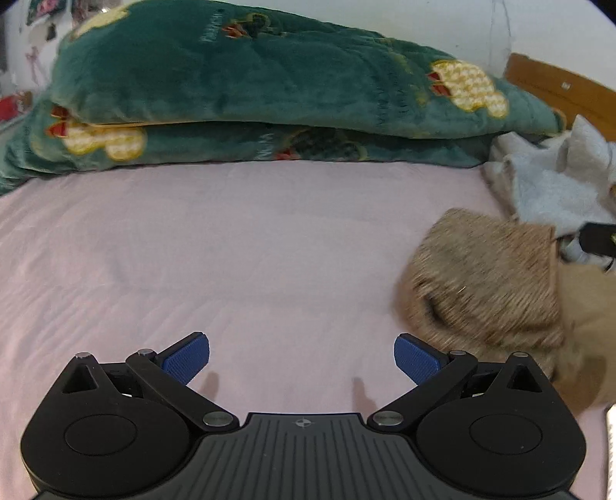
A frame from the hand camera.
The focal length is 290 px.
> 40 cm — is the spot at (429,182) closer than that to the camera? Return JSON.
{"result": false}
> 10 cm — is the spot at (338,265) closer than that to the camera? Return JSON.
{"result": false}
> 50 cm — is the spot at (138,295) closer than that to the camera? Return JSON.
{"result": true}
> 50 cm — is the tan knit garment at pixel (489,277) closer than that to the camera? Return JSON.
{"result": true}
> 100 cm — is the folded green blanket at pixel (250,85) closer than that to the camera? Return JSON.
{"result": true}
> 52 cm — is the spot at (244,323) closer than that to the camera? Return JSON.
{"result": true}
